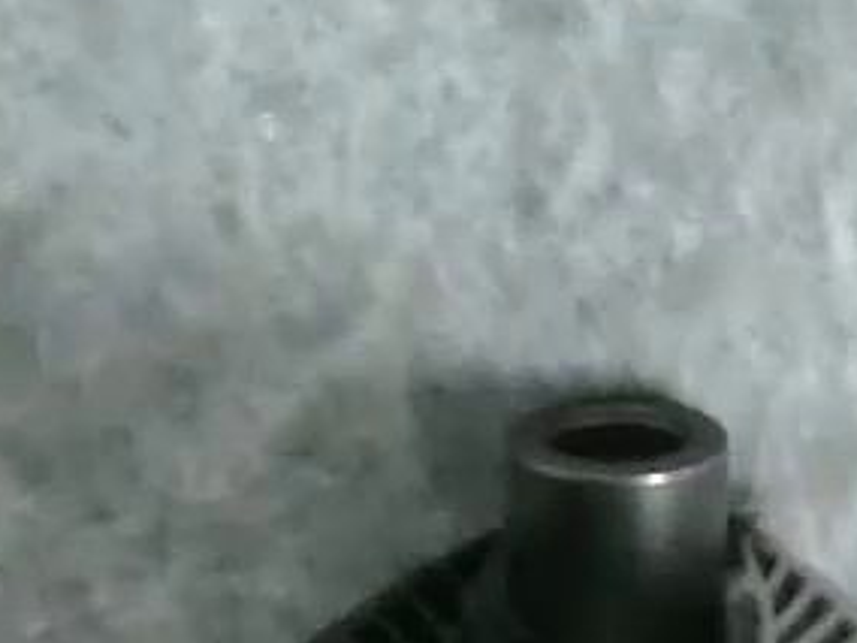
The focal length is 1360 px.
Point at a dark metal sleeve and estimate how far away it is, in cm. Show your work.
Pixel: (614, 614)
Opposite edges: (505, 617), (725, 617)
Span in the image = 725 - 505 = 220 px
Real span ~ 1.8 cm
Depth = focal length * real span / span in the image = 1360 * 1.8 / 220 = 11.1 cm
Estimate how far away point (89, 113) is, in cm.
10.8
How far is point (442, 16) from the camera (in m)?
0.10
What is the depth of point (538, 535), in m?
0.11
